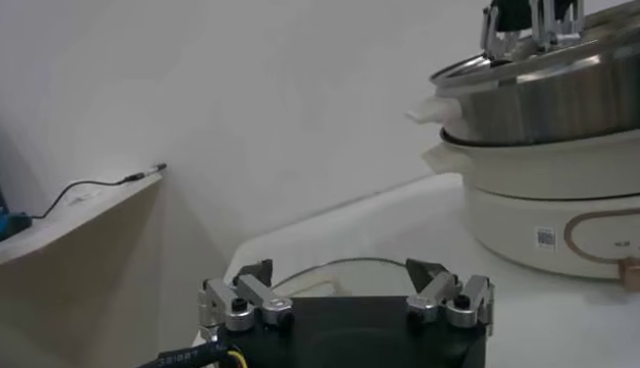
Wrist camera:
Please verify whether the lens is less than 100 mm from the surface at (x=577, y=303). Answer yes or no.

no

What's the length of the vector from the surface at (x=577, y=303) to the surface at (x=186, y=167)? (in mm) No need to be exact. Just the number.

677

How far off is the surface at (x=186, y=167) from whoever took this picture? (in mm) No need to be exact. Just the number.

712

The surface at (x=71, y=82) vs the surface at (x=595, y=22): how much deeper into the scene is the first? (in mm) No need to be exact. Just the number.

233

